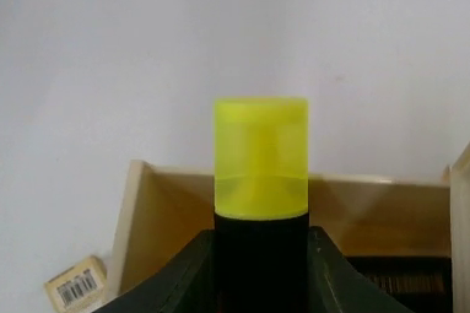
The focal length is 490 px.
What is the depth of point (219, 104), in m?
0.136
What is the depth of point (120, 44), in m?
0.355
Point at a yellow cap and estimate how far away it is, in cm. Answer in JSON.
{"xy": [260, 168], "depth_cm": 13.2}
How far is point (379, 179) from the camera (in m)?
0.140
